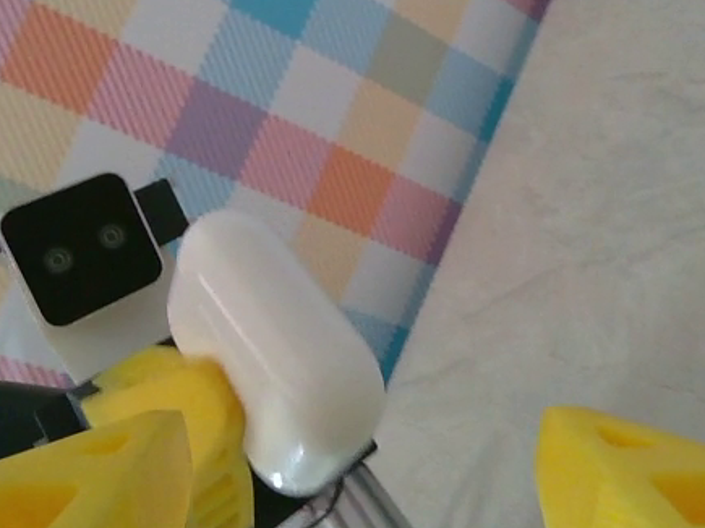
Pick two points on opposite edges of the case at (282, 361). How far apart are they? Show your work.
Actual size: about 5.9 cm
Opposite edges: (195, 222), (348, 466)
Size in the image = sqrt((348 - 195)^2 + (466 - 222)^2) = 288 px
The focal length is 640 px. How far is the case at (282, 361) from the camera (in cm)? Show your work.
Depth = focal length * actual size / size in the image = 640 * 5.9 / 288 = 13.1 cm
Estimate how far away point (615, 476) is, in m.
0.068
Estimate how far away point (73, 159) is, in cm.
65.8
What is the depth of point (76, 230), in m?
0.202
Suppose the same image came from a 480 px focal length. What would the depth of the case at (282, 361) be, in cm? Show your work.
Depth = focal length * actual size / size in the image = 480 * 5.9 / 288 = 9.8 cm
